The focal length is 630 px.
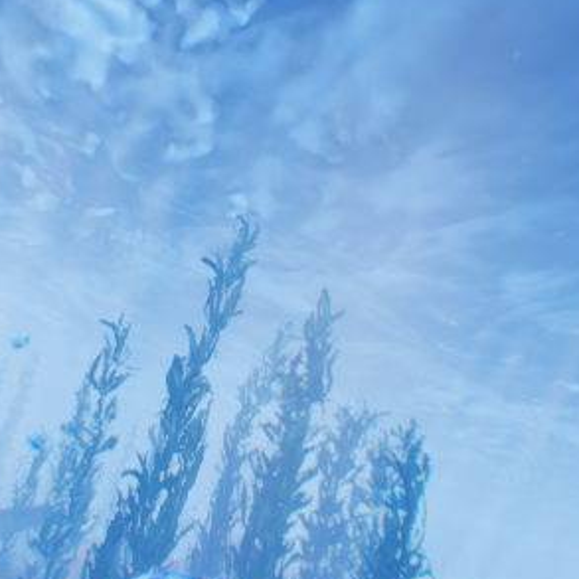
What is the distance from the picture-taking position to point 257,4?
478 inches

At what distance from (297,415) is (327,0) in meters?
7.55

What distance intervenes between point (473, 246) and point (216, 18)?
997 cm

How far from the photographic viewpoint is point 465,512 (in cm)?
6909

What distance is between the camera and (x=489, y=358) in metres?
26.8

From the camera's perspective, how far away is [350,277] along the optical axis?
22895 millimetres

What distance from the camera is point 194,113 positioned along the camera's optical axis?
52.1ft

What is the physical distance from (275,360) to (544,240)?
791cm

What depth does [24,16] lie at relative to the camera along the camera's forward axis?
1379 cm

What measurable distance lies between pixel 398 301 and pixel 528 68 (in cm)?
1229

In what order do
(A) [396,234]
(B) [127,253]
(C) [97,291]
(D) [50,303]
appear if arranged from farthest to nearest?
(D) [50,303], (C) [97,291], (B) [127,253], (A) [396,234]

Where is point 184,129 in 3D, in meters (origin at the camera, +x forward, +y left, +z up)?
(16.66, 2.90, 4.36)

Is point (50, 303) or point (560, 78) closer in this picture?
point (560, 78)

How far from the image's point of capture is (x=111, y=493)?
31.2 m

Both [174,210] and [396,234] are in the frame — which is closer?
[396,234]

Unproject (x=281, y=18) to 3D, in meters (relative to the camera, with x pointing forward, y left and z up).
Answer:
(12.36, 0.23, 5.36)

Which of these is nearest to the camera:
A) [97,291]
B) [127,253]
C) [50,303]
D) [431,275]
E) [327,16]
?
[327,16]

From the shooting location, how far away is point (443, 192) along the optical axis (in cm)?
1672

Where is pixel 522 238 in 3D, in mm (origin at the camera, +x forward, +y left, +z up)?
(17866, -5958, 1424)

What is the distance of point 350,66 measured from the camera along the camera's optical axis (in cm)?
1320

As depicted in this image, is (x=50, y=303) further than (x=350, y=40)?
Yes

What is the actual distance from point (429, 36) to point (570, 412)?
74.6 feet

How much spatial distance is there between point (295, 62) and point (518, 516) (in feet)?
188
